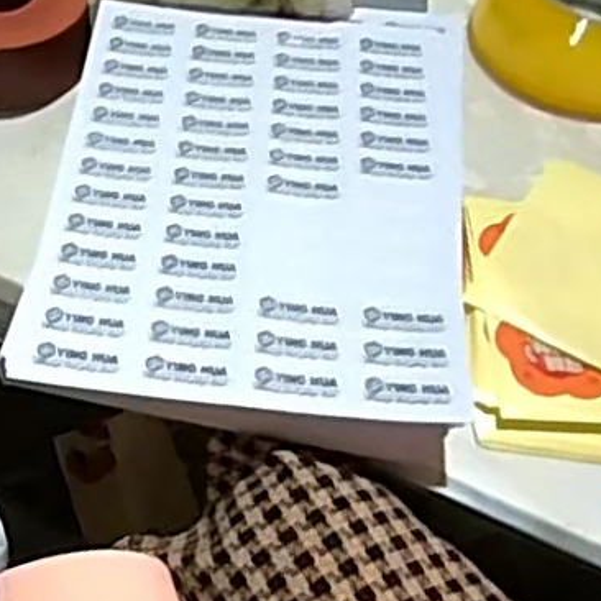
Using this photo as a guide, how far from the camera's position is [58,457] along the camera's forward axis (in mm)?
1096

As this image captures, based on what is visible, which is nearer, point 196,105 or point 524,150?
point 196,105

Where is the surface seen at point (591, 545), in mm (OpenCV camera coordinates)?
(124, 104, 466)

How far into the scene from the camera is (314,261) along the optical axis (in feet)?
1.61

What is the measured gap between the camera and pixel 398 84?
22.26 inches

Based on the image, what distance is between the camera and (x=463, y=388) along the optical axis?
1.494 ft

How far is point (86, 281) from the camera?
1.530 feet

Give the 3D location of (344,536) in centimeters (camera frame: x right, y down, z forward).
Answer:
(1.7, 9.7, 43.6)

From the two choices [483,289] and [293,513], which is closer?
[293,513]

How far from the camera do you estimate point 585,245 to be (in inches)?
21.30

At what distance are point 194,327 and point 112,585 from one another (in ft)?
0.44

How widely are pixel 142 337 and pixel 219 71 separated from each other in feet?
0.60

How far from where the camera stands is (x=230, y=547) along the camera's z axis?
0.44m

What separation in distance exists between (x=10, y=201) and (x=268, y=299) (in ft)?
0.54

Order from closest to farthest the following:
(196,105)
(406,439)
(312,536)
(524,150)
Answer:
(312,536)
(406,439)
(196,105)
(524,150)

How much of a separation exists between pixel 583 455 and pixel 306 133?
0.681ft

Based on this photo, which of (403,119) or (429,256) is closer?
(429,256)

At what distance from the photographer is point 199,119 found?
0.54m

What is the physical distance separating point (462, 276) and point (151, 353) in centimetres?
15.8

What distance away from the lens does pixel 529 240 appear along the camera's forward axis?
1.766ft

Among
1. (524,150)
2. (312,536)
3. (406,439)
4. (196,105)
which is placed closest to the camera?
(312,536)

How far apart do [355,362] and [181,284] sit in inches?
3.46

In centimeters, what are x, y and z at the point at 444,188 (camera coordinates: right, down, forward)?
(7.3, -5.8, 52.7)
